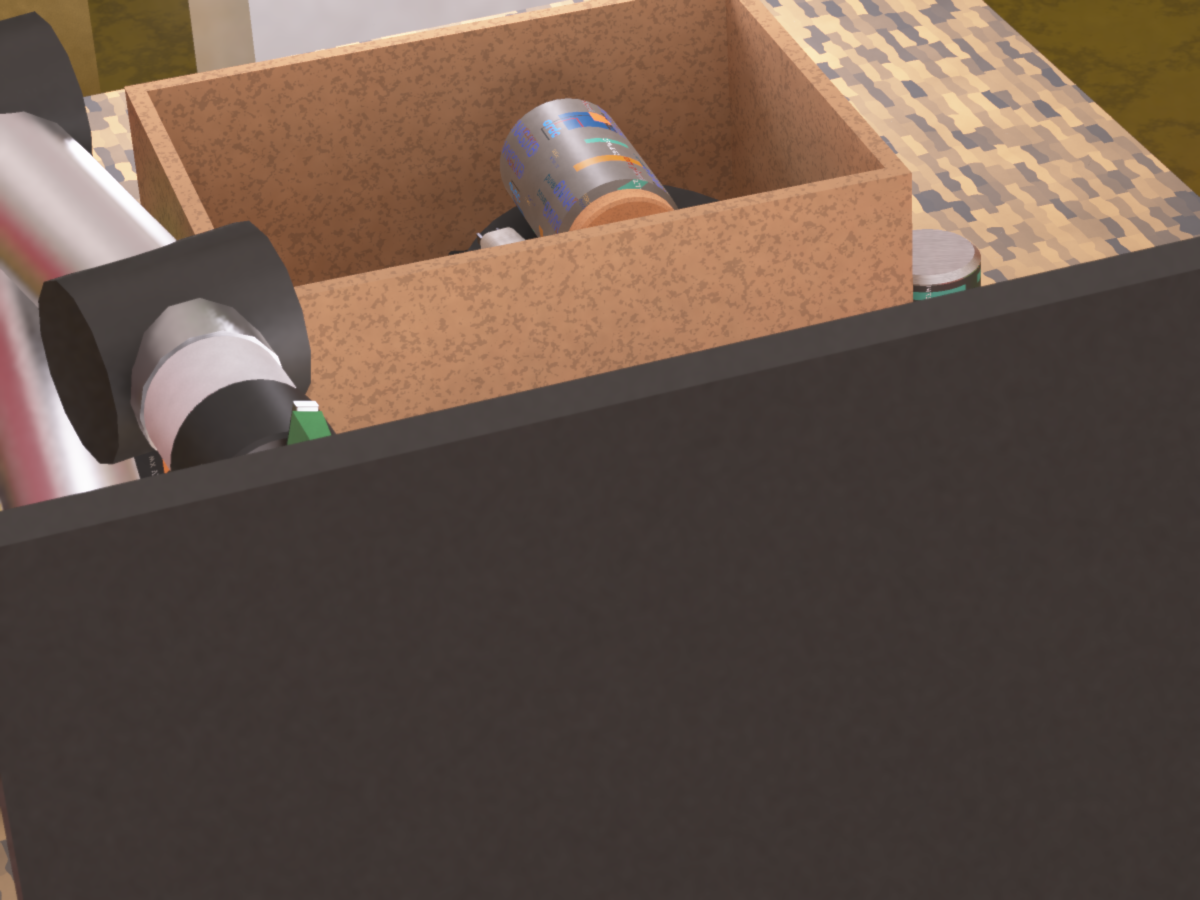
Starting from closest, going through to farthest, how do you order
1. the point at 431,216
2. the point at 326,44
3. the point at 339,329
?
the point at 339,329
the point at 431,216
the point at 326,44

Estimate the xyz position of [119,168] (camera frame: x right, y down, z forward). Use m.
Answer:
(-0.349, -0.204, 2.575)

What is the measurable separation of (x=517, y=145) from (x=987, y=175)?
464 millimetres

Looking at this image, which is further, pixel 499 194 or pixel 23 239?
pixel 499 194

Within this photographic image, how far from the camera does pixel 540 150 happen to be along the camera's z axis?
2135 mm

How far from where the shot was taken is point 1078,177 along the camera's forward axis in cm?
248.3

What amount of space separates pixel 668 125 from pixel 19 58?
1.985 feet

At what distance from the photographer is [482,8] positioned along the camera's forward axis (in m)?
3.551

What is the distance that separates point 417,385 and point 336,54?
30.1 cm

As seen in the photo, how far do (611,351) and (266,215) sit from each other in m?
0.321

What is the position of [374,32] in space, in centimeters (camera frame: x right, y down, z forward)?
(-22.4, -41.5, 352.4)

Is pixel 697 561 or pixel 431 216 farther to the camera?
pixel 431 216

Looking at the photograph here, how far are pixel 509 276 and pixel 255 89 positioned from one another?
29.9cm

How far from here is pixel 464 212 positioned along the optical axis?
7.512 feet

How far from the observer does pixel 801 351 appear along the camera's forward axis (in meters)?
1.149

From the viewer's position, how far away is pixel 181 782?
1.143m

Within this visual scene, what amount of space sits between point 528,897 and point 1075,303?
0.275 metres

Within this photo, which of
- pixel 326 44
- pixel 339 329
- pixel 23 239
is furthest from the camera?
pixel 326 44

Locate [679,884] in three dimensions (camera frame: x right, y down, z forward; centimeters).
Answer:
(2.8, 15.1, 123.6)

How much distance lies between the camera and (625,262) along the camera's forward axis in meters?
2.003

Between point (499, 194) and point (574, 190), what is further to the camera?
point (499, 194)

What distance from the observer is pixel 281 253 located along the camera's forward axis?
7.425 ft

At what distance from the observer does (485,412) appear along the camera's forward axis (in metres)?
1.128
